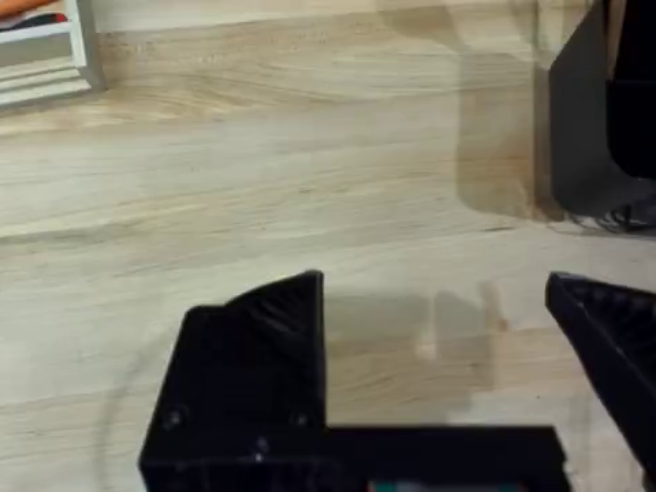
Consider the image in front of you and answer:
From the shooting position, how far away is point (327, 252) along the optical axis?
1.442 feet

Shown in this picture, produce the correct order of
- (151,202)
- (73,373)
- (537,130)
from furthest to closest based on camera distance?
(537,130), (151,202), (73,373)

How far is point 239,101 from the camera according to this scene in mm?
467

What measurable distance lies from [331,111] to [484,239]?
18.5 cm

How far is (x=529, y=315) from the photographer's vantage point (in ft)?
1.435

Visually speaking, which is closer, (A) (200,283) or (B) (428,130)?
(A) (200,283)

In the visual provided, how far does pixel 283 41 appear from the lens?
1.590 feet

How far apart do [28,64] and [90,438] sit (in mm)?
333

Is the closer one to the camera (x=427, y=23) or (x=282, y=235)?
(x=282, y=235)

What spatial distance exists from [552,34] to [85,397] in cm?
54.9

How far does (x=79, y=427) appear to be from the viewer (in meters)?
0.395

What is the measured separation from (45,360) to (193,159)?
20.8cm

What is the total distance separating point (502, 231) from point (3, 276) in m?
0.434

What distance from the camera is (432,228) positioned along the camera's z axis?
45.0cm

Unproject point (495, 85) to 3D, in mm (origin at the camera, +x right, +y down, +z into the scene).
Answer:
(164, -157, 488)

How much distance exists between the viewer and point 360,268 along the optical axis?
43.8 cm

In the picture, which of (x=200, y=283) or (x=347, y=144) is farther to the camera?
(x=347, y=144)

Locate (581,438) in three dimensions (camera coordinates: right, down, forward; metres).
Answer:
(0.213, 0.161, 0.415)

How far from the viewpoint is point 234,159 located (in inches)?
17.88

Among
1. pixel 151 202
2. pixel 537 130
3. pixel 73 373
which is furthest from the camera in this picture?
pixel 537 130

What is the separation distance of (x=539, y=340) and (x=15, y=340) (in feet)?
1.444

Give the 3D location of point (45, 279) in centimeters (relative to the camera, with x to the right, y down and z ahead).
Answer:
(-23.8, 2.8, 42.0)

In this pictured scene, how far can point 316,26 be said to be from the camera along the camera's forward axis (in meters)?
0.491
